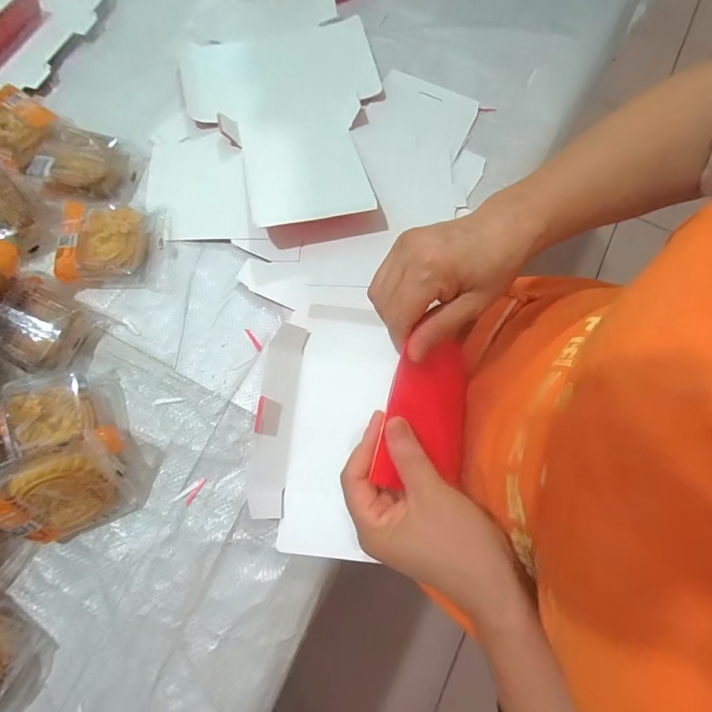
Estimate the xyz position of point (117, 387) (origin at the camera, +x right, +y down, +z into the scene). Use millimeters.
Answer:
(-238, 31, 394)

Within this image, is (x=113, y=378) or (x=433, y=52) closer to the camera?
(x=113, y=378)

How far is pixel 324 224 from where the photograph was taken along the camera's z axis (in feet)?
1.333

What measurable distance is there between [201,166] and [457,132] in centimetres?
31.1

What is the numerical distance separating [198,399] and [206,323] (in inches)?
3.10

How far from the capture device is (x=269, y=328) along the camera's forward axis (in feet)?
1.346

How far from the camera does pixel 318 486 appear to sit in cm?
37.6

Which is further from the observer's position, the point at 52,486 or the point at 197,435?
the point at 197,435

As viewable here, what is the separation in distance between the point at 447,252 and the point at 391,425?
116 millimetres

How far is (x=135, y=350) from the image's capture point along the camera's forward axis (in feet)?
1.314

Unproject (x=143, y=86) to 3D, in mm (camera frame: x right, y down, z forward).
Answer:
(-259, -329, 482)

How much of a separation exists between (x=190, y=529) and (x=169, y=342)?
7.15 inches

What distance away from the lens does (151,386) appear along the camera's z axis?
39.3 cm

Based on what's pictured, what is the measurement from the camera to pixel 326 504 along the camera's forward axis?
14.54 inches

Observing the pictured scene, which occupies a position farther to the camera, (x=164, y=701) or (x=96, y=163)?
(x=96, y=163)

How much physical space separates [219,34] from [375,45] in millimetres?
199

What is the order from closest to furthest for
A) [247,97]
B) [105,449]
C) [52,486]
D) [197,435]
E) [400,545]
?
[400,545] < [52,486] < [105,449] < [197,435] < [247,97]

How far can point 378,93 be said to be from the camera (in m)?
0.489

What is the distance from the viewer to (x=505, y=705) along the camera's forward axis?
239 mm

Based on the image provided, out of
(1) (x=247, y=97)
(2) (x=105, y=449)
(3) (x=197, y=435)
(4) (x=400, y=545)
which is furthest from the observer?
(1) (x=247, y=97)

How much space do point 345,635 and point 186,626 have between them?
840 mm

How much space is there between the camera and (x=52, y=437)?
1.158 feet

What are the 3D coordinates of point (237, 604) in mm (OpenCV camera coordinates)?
(-104, 219, 348)
